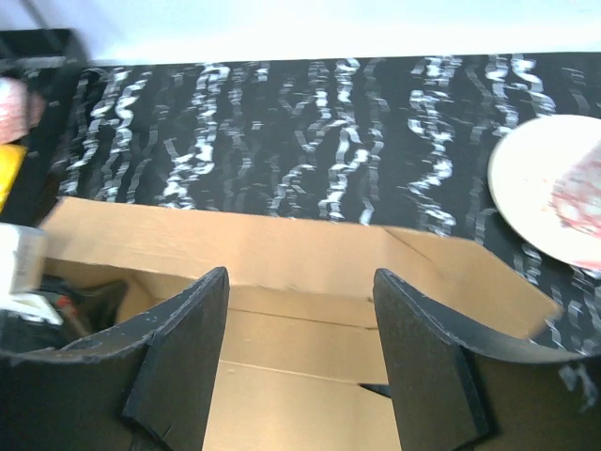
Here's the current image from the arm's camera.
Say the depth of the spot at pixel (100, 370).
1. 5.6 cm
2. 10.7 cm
1
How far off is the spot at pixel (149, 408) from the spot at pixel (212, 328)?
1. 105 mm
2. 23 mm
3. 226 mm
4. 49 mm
4
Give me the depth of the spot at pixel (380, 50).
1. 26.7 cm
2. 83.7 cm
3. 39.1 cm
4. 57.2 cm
4
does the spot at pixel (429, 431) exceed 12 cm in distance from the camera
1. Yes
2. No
2
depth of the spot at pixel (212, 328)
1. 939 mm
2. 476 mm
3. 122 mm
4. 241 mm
3
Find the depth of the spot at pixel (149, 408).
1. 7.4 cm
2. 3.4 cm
1
